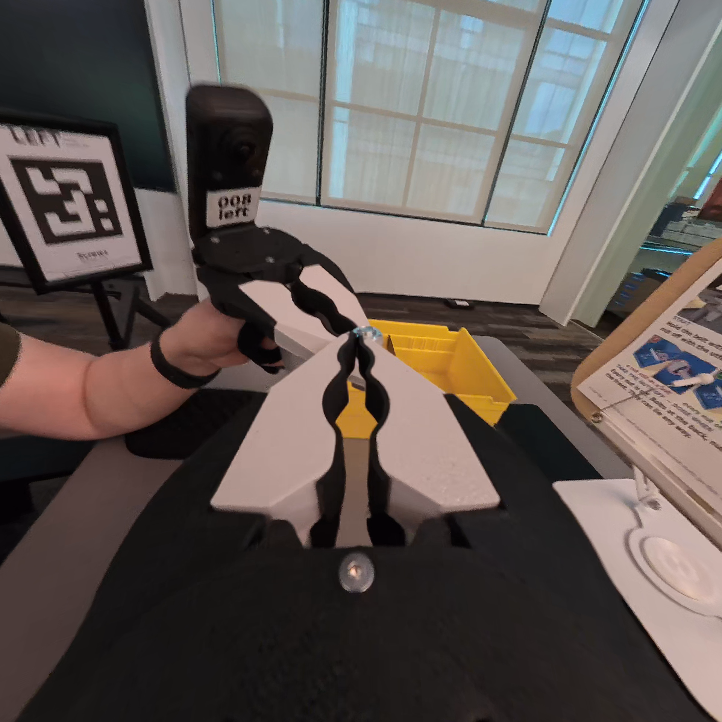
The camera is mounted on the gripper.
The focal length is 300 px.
[request] Camera distance of the marker sign @ (x=66, y=207) (m)?
[reply] The marker sign @ (x=66, y=207) sits about 0.618 meters away.
[request] Distance between the marker sign @ (x=66, y=207) and point (x=82, y=382) please
Report lengths in m.
[reply] They're about 0.516 meters apart.
[request] point (x=320, y=95) vs point (x=82, y=382), which is further away
[reply] Point (x=320, y=95), it's more distant.
[request] Give the depth of point (x=135, y=296) relative to the camera. Report lengths in m.
[reply] It's 1.403 meters away.
[request] How far away from the viewer does point (x=249, y=231) sit (m)?
[reply] Point (x=249, y=231) sits about 0.228 meters away.
